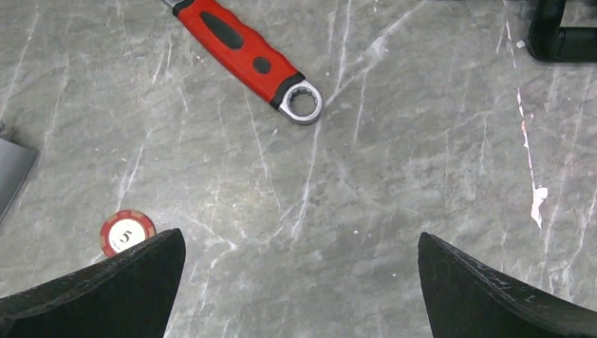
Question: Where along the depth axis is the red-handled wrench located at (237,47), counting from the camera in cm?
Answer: ~31.2 cm.

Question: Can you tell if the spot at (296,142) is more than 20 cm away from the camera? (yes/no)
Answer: Yes.

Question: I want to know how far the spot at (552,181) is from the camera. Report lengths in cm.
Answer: ~32.3 cm.

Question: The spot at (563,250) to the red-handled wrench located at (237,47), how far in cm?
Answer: ~30.1 cm.

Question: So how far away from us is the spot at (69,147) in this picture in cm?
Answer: ~31.5 cm.

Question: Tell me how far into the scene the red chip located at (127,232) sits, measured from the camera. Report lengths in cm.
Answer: ~30.6 cm.

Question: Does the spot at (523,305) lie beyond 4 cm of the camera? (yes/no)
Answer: Yes.

